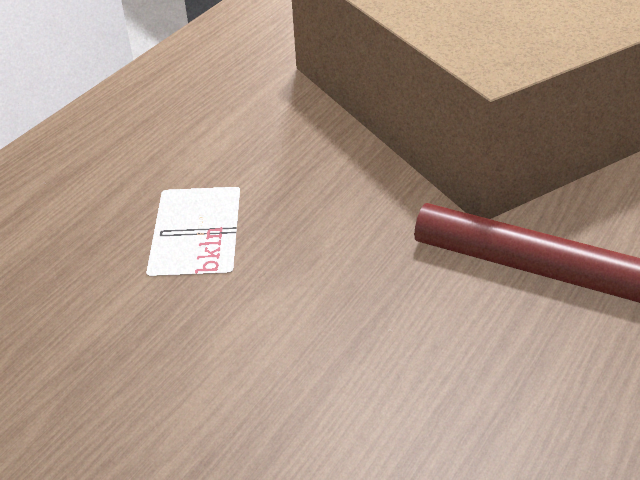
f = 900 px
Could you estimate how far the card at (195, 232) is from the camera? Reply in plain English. The depth is 59 cm.
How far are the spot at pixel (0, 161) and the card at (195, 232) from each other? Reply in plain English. Looks like 18 cm.
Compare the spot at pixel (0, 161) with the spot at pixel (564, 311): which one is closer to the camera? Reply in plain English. The spot at pixel (564, 311) is nearer.
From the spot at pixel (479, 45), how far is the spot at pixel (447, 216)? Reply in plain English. Just about 11 cm.
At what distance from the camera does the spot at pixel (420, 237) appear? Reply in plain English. Somewhere near 56 cm.
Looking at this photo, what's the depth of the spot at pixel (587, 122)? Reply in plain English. About 58 cm from the camera.
